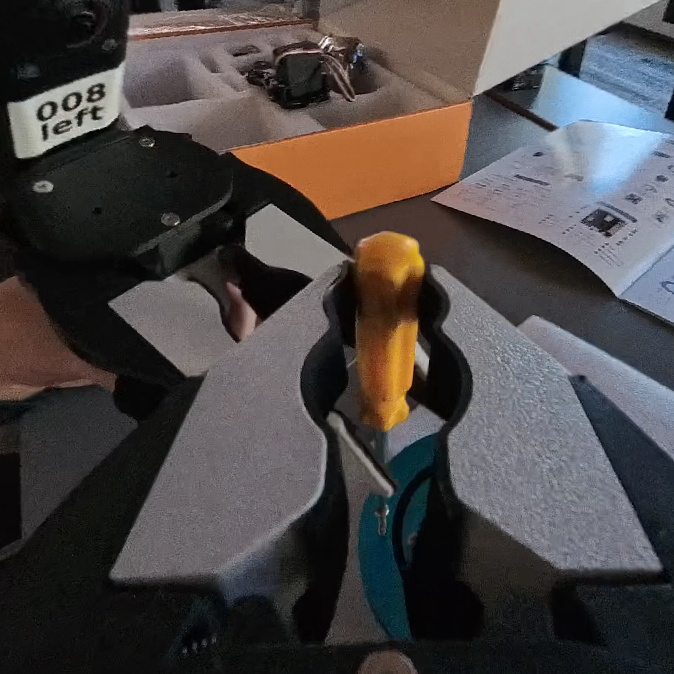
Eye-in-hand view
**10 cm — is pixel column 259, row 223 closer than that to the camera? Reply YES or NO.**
NO

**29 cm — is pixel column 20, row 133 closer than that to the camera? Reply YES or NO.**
YES

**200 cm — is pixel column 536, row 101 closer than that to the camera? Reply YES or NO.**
YES

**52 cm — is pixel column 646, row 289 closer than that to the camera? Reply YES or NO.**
YES

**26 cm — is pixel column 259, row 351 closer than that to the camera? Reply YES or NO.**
YES

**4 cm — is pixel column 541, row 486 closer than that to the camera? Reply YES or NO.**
NO

